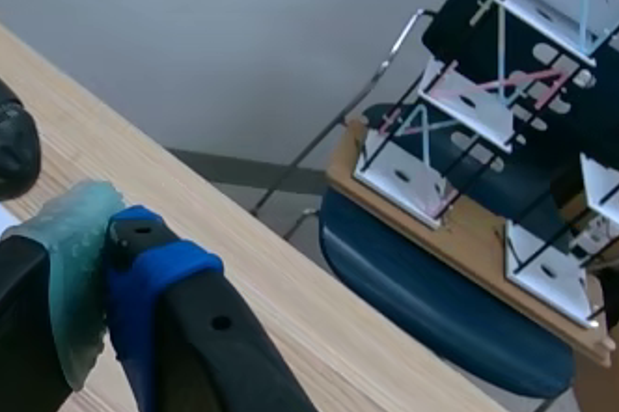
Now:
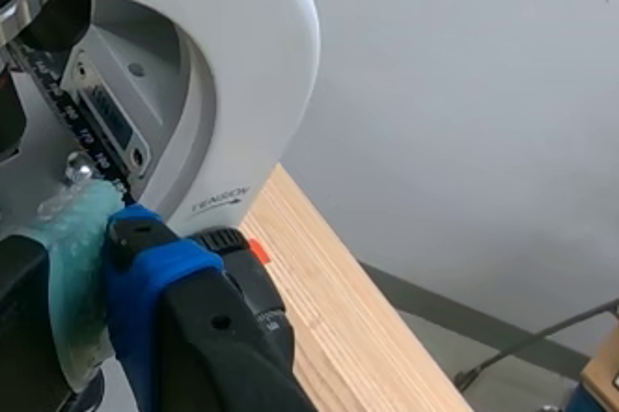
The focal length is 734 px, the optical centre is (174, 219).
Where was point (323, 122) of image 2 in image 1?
[54, 13]
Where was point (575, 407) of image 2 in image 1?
[327, 204]
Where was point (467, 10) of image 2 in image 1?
out of view
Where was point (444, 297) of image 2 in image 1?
[208, 154]
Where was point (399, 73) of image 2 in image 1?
out of view
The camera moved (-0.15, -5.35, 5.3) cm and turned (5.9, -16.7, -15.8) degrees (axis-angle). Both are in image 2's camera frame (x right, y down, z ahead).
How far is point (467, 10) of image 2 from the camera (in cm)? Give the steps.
Same point in image 1: out of view, so can't triangulate
Depth: about 102.5 cm
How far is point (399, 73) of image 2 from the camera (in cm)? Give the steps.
Same point in image 1: out of view, so can't triangulate
Depth: about 111.5 cm
